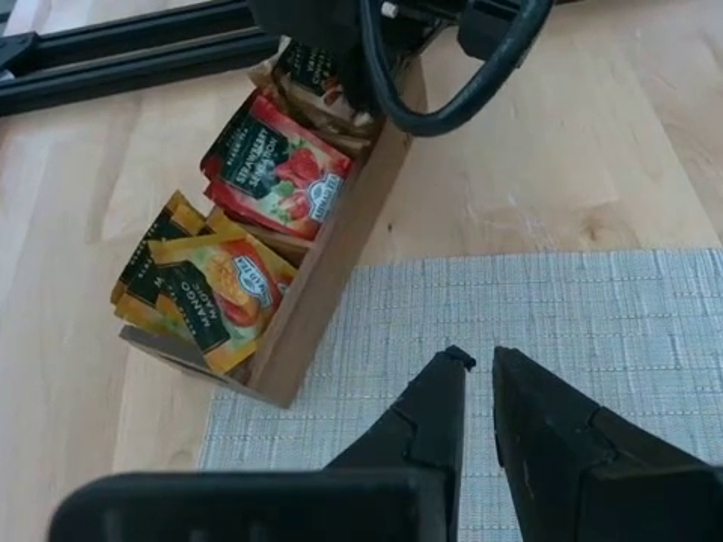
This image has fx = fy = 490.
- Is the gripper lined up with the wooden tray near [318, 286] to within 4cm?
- nope
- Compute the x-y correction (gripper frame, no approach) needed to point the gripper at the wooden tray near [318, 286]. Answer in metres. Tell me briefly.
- The gripper should go 0.072m to the left and 0.045m down.
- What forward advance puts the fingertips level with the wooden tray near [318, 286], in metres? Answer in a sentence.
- The along-axis distance from the fingertips to the wooden tray near [318, 286] works out to 0.160m.
